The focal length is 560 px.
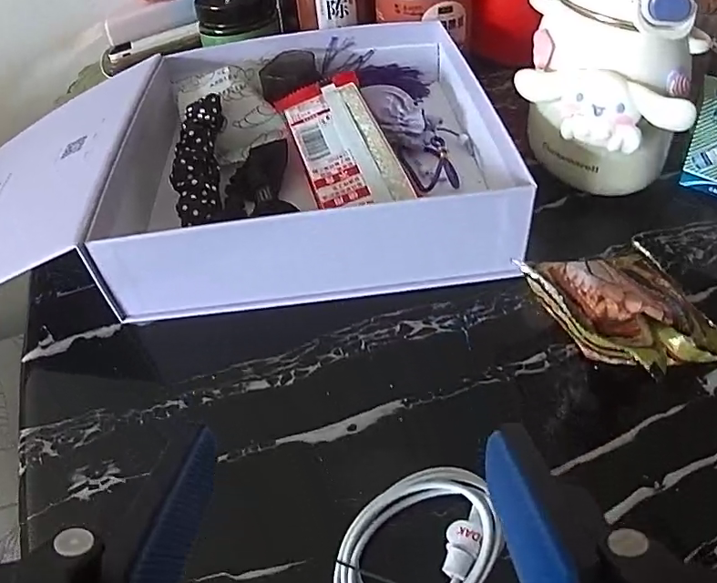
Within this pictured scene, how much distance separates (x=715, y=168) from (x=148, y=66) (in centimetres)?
42.2

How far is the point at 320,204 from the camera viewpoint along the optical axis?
0.326 meters

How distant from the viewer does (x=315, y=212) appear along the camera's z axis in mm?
254

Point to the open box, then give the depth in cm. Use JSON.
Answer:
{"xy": [305, 247], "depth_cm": 26.8}

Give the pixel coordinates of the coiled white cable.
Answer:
(421, 544)

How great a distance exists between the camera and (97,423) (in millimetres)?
254

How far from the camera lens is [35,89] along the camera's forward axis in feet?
1.790

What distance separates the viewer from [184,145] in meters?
0.338

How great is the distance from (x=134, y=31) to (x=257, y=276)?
1.225 ft

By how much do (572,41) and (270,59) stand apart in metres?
0.231

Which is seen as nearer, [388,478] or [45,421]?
[388,478]

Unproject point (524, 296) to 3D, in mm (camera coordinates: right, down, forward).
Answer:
(89, 3, 290)

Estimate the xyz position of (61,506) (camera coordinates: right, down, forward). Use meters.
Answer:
(-0.140, 0.102, 0.224)

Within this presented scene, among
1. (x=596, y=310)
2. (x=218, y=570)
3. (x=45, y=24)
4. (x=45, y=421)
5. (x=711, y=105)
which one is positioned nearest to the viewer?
(x=218, y=570)

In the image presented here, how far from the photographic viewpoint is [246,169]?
13.85 inches

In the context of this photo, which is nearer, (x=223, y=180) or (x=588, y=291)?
(x=588, y=291)

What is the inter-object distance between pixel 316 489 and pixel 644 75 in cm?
26.5

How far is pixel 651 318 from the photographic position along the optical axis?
0.225 m

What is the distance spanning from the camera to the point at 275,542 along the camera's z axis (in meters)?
0.213
